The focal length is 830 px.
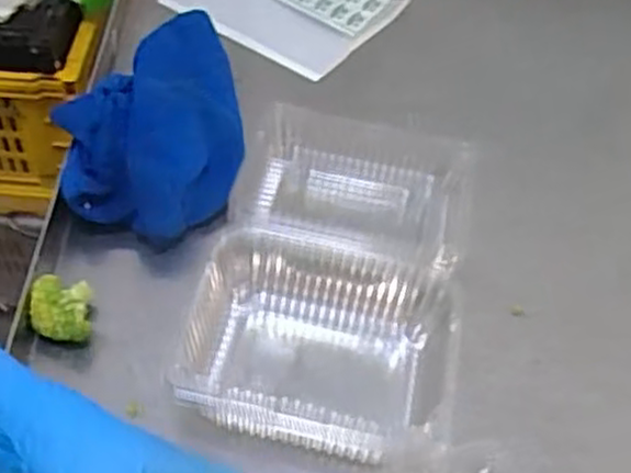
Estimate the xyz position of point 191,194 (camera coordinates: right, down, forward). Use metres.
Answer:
(-0.096, -0.032, 0.635)

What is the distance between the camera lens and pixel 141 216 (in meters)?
0.634

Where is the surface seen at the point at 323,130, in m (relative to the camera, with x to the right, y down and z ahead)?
(0.006, -0.088, 0.687)

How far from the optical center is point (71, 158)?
0.659 metres

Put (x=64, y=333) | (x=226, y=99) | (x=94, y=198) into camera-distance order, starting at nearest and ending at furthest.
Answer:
(x=64, y=333), (x=94, y=198), (x=226, y=99)

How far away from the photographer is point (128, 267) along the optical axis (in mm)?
659

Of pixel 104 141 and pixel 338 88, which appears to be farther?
pixel 338 88

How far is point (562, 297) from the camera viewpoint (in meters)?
0.656

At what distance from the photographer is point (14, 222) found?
1010 millimetres

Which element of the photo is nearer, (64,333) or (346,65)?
(64,333)

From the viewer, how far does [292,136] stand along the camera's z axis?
686 mm

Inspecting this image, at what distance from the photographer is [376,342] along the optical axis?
604 millimetres

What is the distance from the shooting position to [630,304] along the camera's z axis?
0.661 metres

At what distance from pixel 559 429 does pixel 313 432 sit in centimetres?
19.7

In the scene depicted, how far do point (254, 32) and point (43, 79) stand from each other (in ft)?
0.736

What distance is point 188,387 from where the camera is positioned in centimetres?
49.4

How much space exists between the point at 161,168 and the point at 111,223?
0.193 ft

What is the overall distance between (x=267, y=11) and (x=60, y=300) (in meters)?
0.433

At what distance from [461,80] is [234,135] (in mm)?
306

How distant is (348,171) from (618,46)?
47.0cm

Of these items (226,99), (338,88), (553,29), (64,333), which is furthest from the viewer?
(553,29)

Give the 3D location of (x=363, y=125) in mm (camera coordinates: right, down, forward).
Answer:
(39, -92, 690)

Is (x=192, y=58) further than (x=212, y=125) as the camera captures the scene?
Yes
